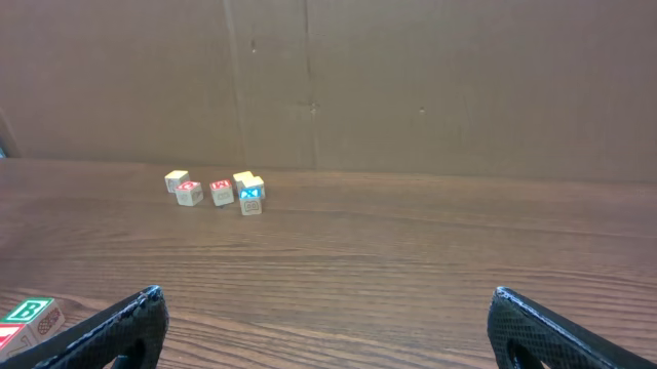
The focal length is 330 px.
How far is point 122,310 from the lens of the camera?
0.076 metres

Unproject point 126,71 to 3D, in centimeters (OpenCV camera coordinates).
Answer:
(-40.5, -22.8, 67.2)

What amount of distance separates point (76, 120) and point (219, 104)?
1.265 feet

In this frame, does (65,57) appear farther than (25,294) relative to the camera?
Yes

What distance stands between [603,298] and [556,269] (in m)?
0.048

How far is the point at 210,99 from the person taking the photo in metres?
0.652

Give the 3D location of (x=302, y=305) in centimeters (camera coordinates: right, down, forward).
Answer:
(-2.4, 12.6, 34.0)

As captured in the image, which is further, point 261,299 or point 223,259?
point 223,259

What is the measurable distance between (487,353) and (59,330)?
40.2cm

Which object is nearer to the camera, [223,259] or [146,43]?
[223,259]

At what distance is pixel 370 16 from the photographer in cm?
52.9

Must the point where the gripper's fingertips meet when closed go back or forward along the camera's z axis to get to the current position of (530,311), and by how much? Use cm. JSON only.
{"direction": "back", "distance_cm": 1.8}

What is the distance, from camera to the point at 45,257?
0.436 m

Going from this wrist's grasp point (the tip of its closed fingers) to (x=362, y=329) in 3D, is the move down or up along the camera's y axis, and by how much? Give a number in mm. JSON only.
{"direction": "down", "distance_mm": 102}

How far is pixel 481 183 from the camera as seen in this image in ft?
1.877

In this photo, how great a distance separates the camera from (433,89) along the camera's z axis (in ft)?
1.824

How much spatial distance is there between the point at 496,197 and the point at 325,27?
39.0cm

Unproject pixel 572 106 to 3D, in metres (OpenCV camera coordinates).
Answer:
(0.390, -0.122, 0.521)

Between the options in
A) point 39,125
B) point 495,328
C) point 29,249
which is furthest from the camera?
point 39,125

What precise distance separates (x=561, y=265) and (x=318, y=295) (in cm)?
27.6

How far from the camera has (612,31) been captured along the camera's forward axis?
0.470 meters

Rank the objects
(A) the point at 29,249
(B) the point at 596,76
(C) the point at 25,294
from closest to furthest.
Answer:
(C) the point at 25,294, (A) the point at 29,249, (B) the point at 596,76

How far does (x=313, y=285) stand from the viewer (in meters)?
0.366

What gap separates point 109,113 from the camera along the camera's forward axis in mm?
730

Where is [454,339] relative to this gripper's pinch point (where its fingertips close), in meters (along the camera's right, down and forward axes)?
(0.115, 0.105, 0.200)

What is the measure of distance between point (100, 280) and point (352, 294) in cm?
29.8

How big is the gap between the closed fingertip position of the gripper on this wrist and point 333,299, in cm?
26.6
